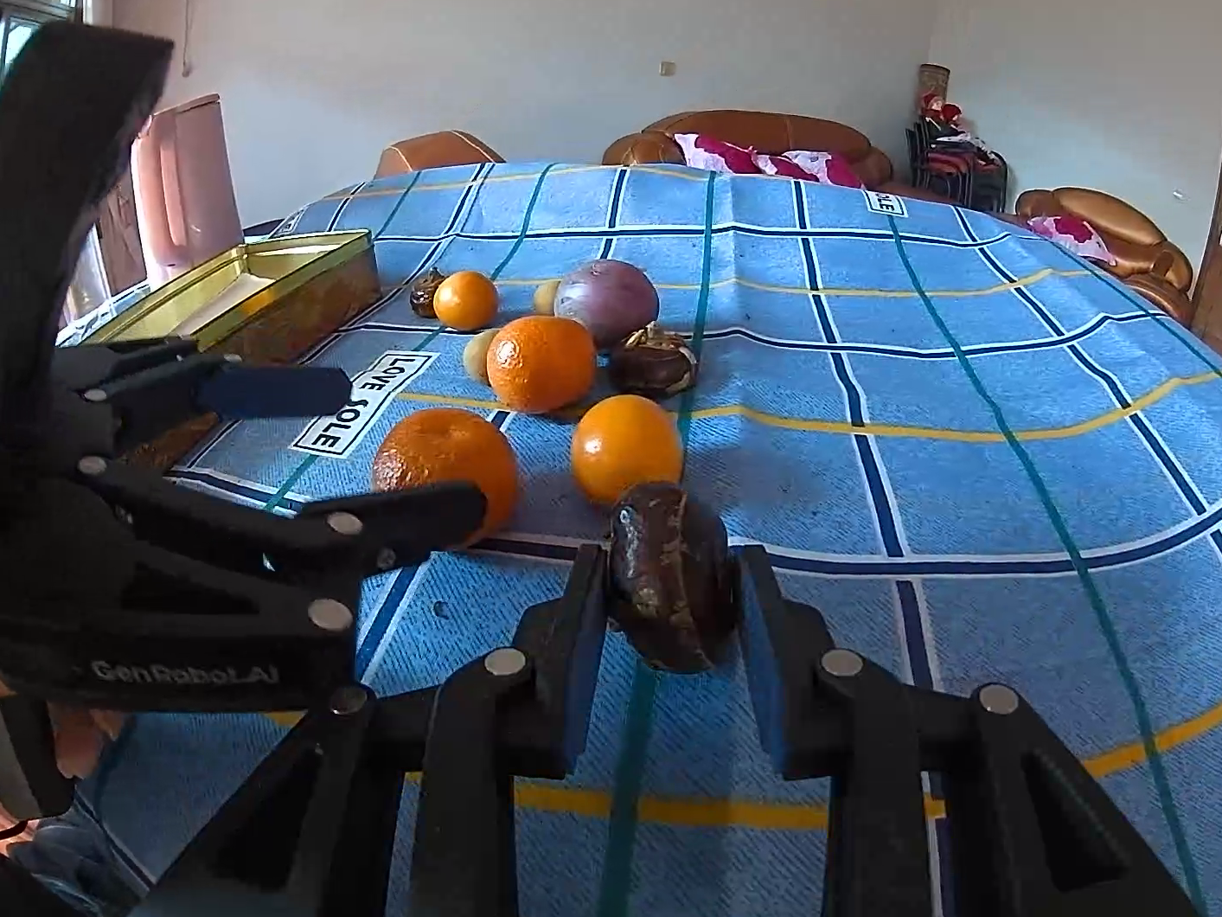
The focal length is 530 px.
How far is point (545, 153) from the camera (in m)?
2.440
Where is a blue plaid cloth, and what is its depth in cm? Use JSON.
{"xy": [970, 450], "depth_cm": 20.6}
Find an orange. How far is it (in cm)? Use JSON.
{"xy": [624, 442], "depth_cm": 16.4}
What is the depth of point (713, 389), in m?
0.240
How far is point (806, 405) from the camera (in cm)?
23.2
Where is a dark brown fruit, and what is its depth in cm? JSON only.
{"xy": [672, 603], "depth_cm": 10.2}
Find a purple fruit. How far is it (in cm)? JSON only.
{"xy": [610, 298], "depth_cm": 24.3}
